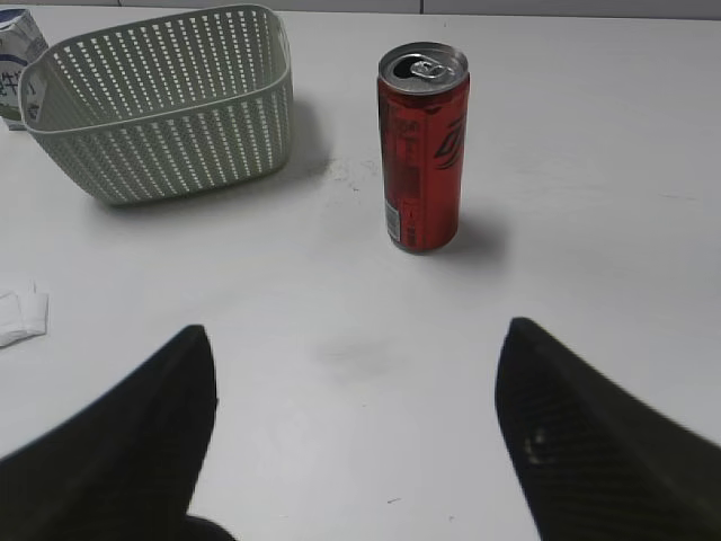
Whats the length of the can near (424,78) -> 14 centimetres.
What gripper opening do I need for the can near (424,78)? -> 5 centimetres.
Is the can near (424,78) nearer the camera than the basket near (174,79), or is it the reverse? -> The can.
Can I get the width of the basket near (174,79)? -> 18 centimetres.
